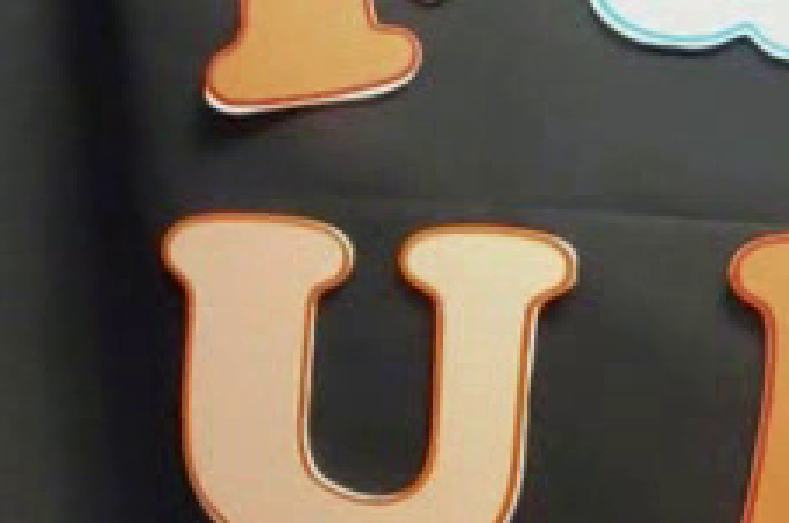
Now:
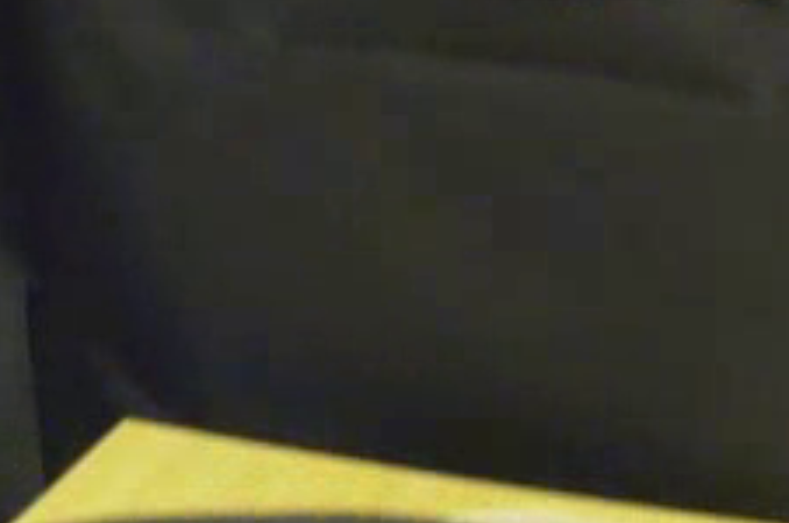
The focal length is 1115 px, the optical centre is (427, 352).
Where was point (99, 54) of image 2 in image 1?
out of view
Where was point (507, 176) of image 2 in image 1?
out of view
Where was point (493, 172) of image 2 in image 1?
out of view
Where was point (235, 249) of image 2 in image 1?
out of view
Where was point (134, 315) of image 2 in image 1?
out of view
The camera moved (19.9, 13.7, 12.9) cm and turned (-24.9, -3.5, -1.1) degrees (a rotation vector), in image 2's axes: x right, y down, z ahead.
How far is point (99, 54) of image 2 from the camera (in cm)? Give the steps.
In image 1: out of view, so can't triangulate
Depth ~ 77.1 cm
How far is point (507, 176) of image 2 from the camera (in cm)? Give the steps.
In image 1: out of view, so can't triangulate
Depth ~ 70.7 cm
